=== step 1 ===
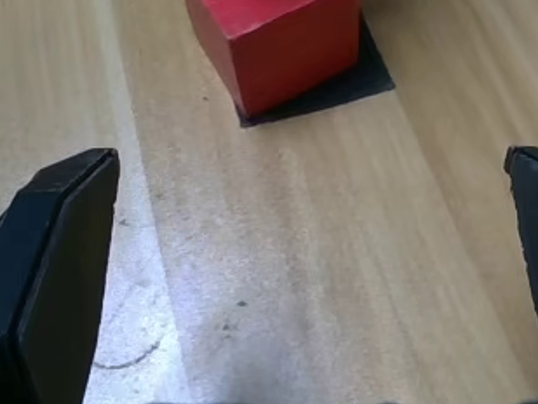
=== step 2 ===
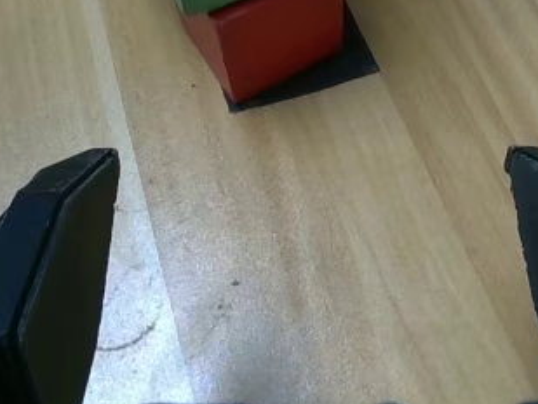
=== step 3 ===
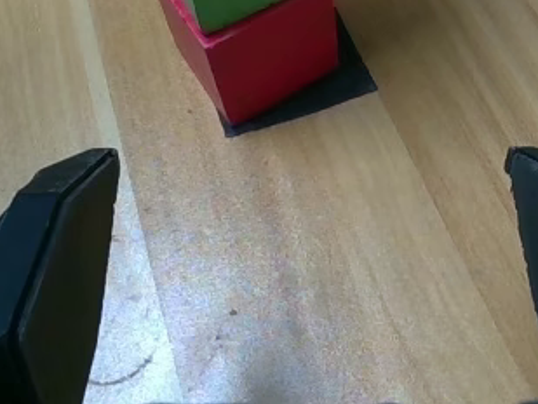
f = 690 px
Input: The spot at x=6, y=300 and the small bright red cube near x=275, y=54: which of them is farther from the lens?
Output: The small bright red cube near x=275, y=54
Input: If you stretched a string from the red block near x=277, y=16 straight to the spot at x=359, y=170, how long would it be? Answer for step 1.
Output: Around 50 mm
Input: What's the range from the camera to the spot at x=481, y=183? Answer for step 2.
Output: Around 194 mm
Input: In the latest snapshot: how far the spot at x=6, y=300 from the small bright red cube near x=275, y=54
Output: Around 126 mm
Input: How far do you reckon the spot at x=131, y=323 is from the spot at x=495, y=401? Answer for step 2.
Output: Around 93 mm
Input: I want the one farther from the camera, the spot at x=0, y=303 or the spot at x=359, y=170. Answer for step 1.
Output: The spot at x=359, y=170
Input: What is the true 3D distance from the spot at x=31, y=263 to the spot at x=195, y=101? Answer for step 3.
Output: Around 132 mm
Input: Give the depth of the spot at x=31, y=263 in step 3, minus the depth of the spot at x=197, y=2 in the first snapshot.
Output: -100 mm
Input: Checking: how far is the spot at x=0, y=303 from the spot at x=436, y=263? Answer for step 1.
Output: Around 127 mm
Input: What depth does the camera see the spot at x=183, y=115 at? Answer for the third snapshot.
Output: Around 212 mm
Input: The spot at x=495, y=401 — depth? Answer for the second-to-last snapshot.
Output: Around 169 mm
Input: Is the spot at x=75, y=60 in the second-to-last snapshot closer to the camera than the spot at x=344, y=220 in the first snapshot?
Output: No
